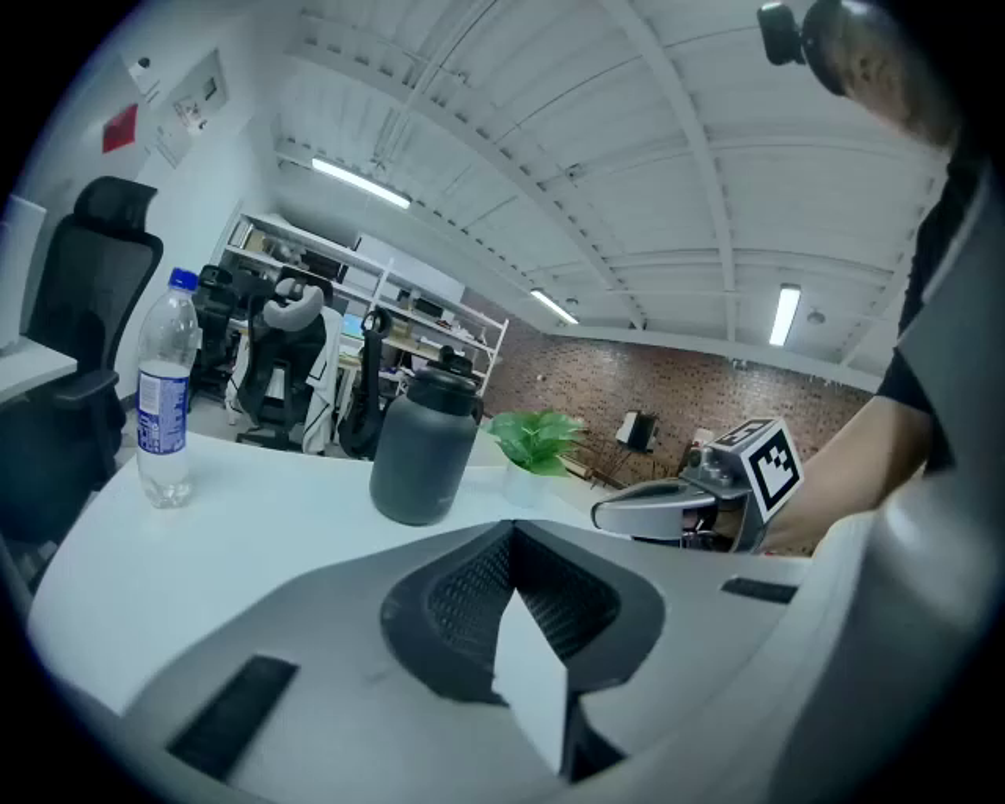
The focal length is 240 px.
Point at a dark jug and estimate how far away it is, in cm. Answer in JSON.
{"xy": [431, 426], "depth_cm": 29.3}
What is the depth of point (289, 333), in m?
0.931
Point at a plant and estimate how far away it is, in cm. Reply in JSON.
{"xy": [531, 440], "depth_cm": 48.4}
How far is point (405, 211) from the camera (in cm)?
249.5
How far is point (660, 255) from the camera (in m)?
2.129
